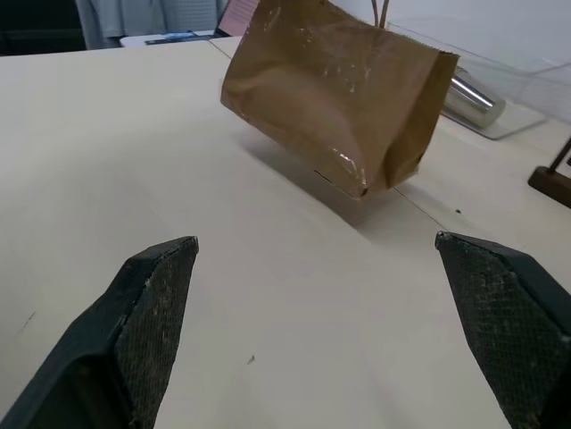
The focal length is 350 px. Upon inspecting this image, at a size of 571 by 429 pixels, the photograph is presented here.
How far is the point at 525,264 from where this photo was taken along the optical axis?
7.2 centimetres

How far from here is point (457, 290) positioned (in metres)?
0.091

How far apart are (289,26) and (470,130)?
333 millimetres

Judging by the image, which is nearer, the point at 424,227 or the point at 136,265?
the point at 136,265

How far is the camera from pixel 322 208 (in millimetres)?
330

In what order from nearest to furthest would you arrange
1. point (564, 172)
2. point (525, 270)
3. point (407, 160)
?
point (525, 270), point (407, 160), point (564, 172)

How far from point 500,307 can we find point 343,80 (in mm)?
252

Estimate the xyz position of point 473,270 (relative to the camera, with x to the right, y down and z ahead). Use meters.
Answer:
(0.046, 0.014, 0.083)

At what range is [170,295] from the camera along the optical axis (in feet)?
0.266

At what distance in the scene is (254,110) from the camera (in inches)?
12.82

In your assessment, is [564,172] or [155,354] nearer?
[155,354]

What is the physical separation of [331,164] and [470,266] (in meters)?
0.211

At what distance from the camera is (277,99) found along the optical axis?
1.031ft

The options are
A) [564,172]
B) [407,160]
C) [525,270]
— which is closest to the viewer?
[525,270]

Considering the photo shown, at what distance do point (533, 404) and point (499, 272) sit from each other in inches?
0.97

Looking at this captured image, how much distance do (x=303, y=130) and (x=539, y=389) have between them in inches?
10.23

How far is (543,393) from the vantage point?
0.201 feet

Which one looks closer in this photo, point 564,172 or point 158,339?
point 158,339

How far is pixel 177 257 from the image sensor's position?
87mm

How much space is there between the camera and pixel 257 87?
1.063 feet

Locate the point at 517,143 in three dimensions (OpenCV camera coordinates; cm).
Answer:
(33.0, -9.8, 48.2)

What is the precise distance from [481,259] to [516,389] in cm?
2.7

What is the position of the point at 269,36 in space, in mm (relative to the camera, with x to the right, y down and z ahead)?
(-9, -159, 312)
